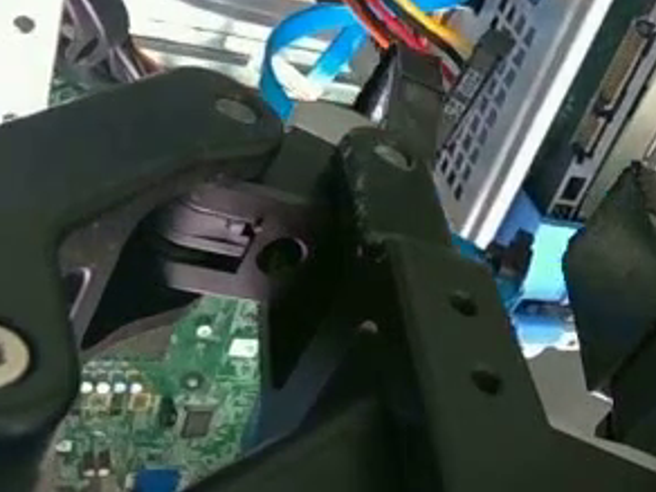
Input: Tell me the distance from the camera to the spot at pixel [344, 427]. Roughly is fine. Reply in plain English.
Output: Close to 8 cm.
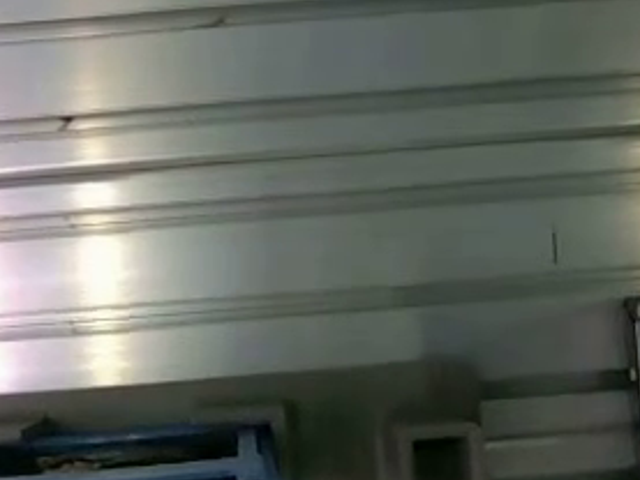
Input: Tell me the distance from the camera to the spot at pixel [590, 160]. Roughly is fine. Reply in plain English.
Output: Close to 38 cm.
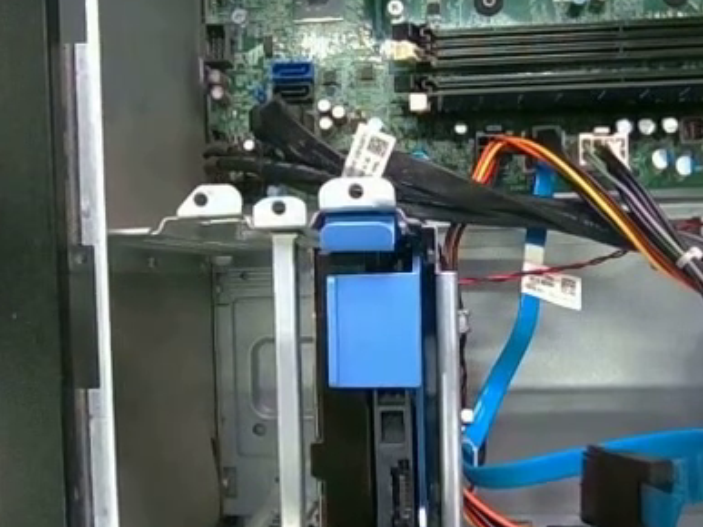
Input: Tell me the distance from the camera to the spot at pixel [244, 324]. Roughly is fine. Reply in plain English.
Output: Close to 33 cm.
